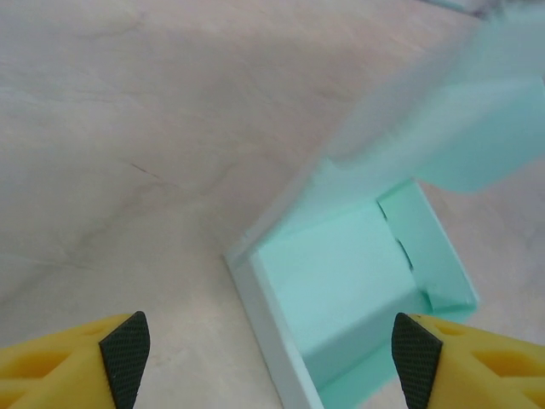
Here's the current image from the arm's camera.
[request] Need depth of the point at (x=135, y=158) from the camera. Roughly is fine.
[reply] 0.21 m
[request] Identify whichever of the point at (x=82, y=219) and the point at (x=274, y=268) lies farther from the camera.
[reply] the point at (x=274, y=268)
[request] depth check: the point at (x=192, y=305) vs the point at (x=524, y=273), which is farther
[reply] the point at (x=524, y=273)
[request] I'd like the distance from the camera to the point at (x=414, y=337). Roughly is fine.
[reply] 0.08 m
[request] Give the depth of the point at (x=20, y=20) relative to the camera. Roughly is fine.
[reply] 0.22 m
